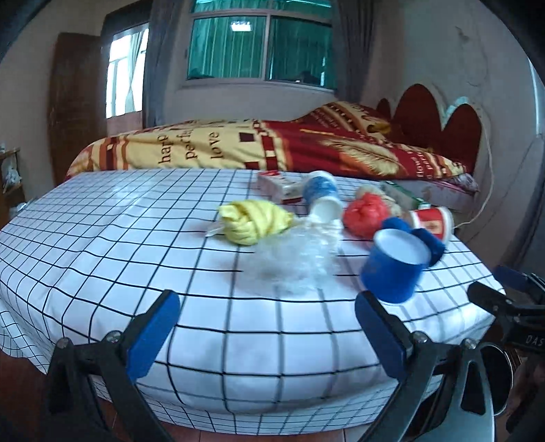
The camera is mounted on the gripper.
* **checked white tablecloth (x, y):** (99,245)
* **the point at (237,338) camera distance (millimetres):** 151
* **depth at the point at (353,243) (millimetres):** 294
